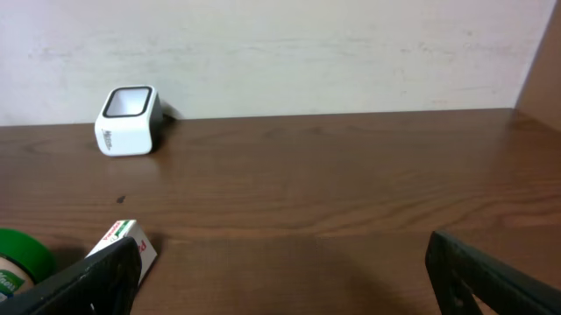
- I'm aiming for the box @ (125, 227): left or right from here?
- Left
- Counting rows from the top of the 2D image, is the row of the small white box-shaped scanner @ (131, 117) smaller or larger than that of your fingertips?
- Smaller
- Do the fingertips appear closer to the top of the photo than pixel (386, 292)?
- Yes
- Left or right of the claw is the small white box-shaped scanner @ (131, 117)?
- Left
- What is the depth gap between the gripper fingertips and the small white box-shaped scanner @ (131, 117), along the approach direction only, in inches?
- 14.7 in
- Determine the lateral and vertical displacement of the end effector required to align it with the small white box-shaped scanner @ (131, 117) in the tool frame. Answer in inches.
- Left 9.5 in / down 2.5 in
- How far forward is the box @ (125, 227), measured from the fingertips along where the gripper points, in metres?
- 0.140 m
